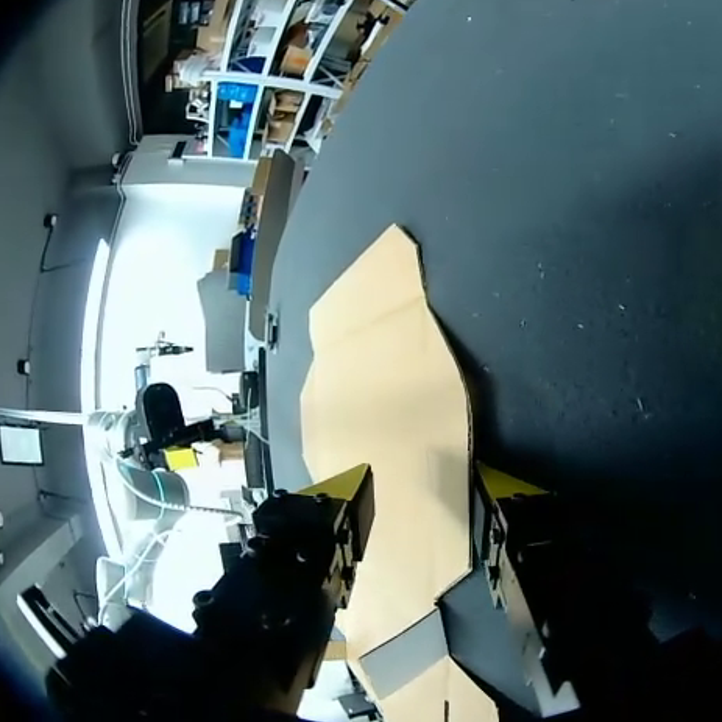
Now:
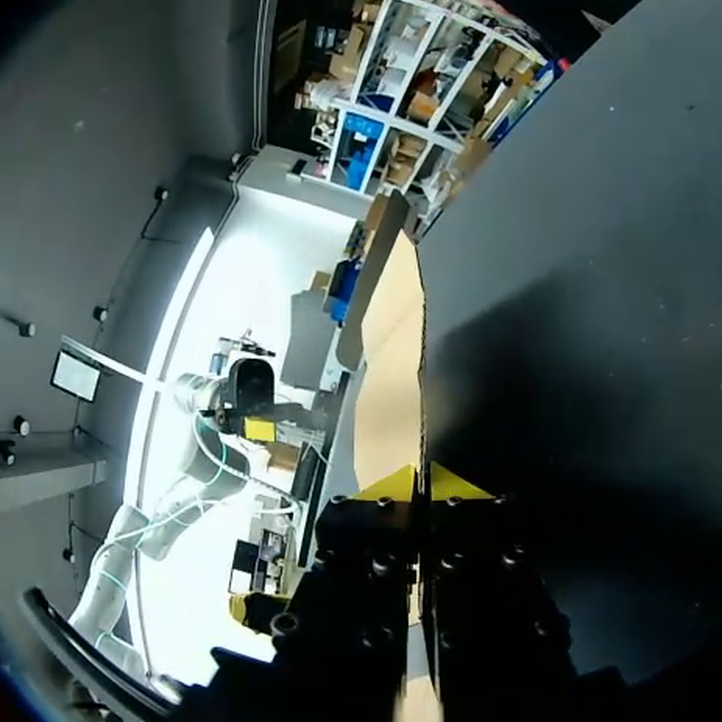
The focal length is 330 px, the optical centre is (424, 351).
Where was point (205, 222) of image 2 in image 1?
[97, 234]
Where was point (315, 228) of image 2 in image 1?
[205, 207]
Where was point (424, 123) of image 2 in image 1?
[300, 76]
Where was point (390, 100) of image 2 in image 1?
[262, 60]
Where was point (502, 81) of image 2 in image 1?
[378, 20]
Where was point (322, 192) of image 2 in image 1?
[206, 169]
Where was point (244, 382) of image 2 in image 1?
[151, 412]
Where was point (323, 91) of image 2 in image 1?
[192, 67]
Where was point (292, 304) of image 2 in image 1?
[199, 290]
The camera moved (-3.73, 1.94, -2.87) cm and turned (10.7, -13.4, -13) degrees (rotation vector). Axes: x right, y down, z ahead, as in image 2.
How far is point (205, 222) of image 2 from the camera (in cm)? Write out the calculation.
Same point in image 1: (97, 234)
Lens distortion: too large to triangulate
Depth by eye ≈ 295.0 cm
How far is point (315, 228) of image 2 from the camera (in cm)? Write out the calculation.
Same point in image 1: (205, 207)
Lens distortion: too large to triangulate
Depth by eye ≈ 347.1 cm
